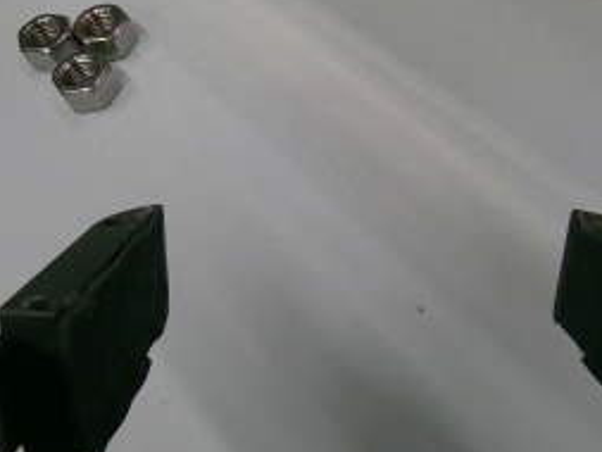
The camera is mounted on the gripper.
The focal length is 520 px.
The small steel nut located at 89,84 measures 2 centimeters across.
